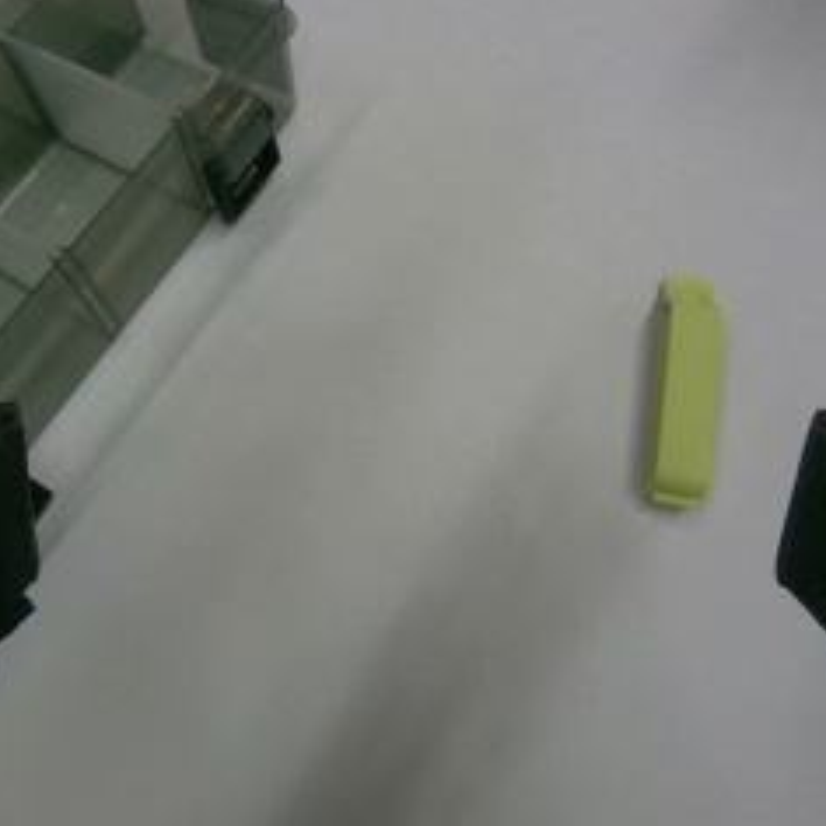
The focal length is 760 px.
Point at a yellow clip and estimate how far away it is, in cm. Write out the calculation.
Pixel: (684, 439)
Endpoints: (658, 388), (714, 392)
Apparent size = sqrt((714 - 658)^2 + (392 - 388)^2) = 56 px
Physical size: about 1.4 cm
Distance from the camera = focal length * physical size / apparent size = 760 * 1.4 / 56 = 19.0 cm
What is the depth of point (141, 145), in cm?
21.5
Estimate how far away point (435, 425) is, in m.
0.202
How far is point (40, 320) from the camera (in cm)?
18.0
